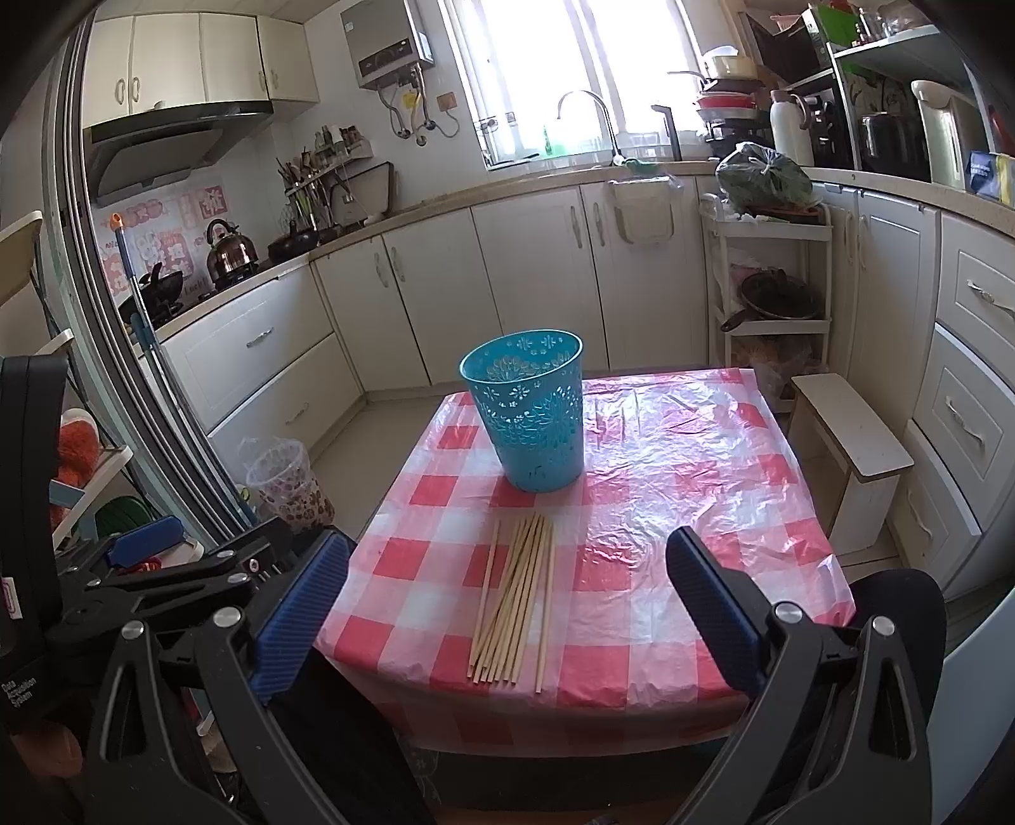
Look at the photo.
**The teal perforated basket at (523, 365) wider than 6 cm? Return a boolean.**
true

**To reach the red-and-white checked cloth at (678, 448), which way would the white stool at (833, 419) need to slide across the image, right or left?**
left

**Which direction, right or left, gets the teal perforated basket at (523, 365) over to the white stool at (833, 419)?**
right

